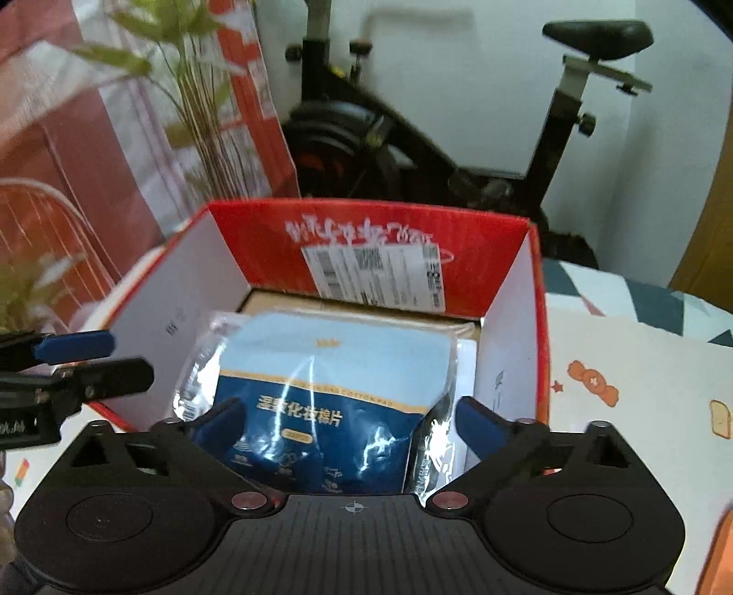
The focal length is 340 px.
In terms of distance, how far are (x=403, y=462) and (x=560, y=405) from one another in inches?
6.87

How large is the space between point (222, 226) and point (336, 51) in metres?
0.685

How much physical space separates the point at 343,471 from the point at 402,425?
42 millimetres

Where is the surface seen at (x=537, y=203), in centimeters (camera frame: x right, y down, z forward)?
(44.8, -27.7, 69.6)

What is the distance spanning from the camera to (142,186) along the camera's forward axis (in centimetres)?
46.9

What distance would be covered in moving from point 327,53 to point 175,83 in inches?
15.30

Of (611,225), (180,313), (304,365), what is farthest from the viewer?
(611,225)

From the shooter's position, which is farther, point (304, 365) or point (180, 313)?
point (180, 313)

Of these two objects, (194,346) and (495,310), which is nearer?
(495,310)

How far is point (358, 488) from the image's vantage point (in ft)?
0.562

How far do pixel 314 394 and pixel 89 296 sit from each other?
463mm

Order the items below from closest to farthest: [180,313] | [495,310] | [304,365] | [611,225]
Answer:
[304,365] → [495,310] → [180,313] → [611,225]

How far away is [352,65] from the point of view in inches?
24.96

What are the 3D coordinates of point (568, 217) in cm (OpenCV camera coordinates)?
(73.1, -34.2, 94.1)

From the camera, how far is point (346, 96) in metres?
0.699

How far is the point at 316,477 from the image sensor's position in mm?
179

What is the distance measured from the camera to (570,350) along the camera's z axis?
28.8cm

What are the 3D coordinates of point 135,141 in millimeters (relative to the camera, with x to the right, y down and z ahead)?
(-349, -291, 421)

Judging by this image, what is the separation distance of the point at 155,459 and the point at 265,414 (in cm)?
13.3

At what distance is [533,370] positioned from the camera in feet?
0.520

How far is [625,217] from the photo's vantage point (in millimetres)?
688

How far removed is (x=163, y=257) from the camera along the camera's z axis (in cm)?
27.4
